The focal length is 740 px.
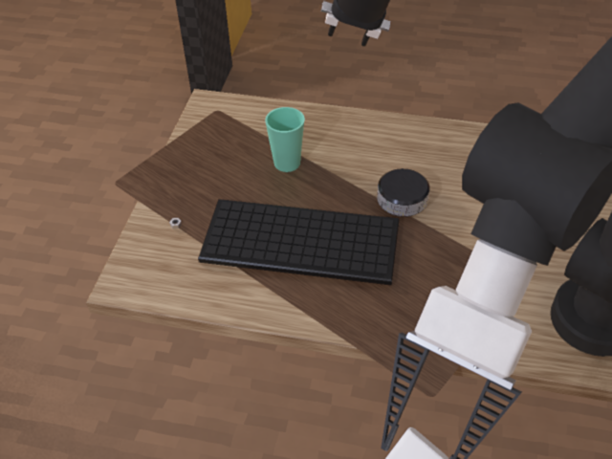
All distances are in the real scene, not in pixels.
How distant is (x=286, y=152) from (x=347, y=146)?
136mm

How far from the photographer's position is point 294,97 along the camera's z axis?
2688 mm

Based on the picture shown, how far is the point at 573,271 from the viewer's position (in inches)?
38.25

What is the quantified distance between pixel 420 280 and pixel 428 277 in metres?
0.015

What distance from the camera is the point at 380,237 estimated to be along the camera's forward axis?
1.165 metres

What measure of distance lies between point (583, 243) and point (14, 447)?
1.454 m

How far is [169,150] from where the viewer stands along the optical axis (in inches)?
52.53

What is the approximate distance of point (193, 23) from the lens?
238.6 cm

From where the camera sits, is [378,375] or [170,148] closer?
[170,148]

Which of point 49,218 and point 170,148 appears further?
point 49,218

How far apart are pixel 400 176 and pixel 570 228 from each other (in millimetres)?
630

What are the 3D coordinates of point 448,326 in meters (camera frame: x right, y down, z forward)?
(0.125, 0.086, 0.654)

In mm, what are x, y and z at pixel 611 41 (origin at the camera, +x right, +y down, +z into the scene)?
(260, -160, 631)

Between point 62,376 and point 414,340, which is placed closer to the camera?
point 414,340

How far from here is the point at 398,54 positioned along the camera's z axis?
2846mm

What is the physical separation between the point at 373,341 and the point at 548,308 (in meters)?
0.265

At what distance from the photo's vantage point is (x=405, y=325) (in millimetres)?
1070

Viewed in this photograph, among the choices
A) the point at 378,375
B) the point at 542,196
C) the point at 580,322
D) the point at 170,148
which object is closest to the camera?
the point at 542,196

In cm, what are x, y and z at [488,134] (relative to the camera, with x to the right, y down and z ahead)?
(15.4, -8.0, 62.6)

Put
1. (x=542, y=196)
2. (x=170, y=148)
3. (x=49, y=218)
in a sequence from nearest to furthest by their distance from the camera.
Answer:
(x=542, y=196), (x=170, y=148), (x=49, y=218)

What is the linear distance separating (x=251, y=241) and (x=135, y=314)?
208mm

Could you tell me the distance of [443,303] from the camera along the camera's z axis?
2.154 ft

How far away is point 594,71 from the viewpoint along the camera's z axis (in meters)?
0.622
